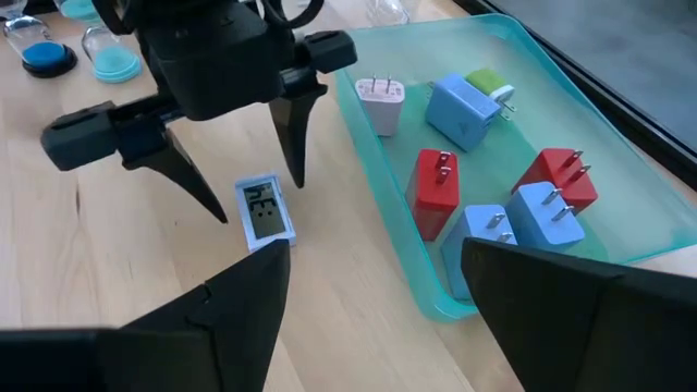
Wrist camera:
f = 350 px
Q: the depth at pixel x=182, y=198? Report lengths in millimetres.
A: about 288mm
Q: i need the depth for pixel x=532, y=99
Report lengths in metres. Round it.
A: about 0.34m
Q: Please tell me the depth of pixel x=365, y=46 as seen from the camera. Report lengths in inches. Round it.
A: about 13in
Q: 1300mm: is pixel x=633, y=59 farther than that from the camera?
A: yes
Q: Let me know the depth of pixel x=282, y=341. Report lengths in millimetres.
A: about 234mm
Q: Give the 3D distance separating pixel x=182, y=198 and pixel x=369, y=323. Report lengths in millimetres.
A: about 179mm
